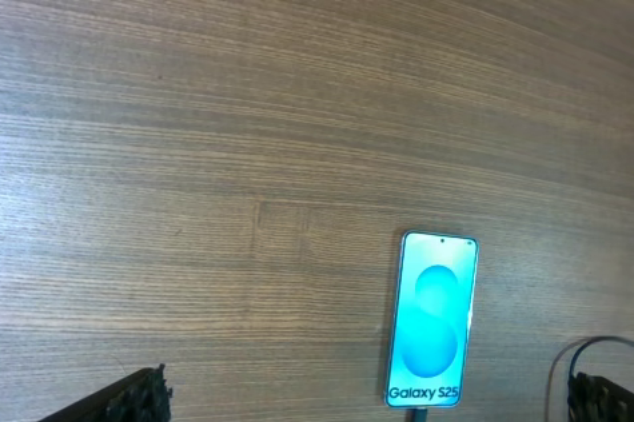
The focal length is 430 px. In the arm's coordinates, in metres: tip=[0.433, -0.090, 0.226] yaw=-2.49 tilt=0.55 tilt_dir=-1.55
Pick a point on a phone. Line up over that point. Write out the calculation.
Phone: at (438, 262)
Where the gripper would land: (266, 279)
Offset right in the picture: about 0.140 m
Offset up in the picture: about 0.012 m
Picture right, in the arm's axes = (cos(yaw), sin(yaw)) = (cos(-2.49), sin(-2.49)) = (-0.795, -0.606)
Picture up, in the arm's axes = (-sin(yaw), cos(yaw)) = (0.606, -0.795)
Move = offset right * picture right + offset up * picture up = 0.140 * (-0.795, -0.606) + 0.012 * (0.606, -0.795) = (-0.104, -0.094) m
New position = tip + move = (0.433, -0.090) + (-0.104, -0.094) = (0.329, -0.184) m
Length of the move = sqrt((-0.104)^2 + (-0.094)^2) = 0.140 m
Lined up already (within 0.02 m)? 0.140 >= 0.02, so no
